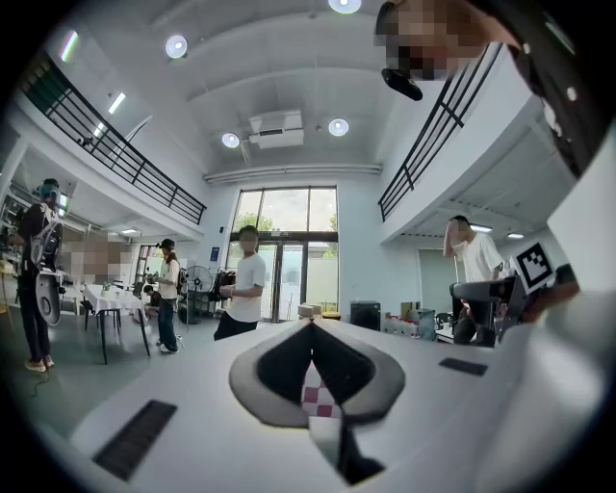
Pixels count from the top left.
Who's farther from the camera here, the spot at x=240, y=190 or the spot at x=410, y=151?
spot at x=240, y=190
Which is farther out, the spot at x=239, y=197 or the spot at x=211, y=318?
spot at x=239, y=197
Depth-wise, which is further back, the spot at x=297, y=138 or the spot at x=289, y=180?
spot at x=289, y=180
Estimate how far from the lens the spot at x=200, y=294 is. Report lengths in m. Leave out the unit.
3.56
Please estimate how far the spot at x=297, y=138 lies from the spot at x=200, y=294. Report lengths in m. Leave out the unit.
5.33
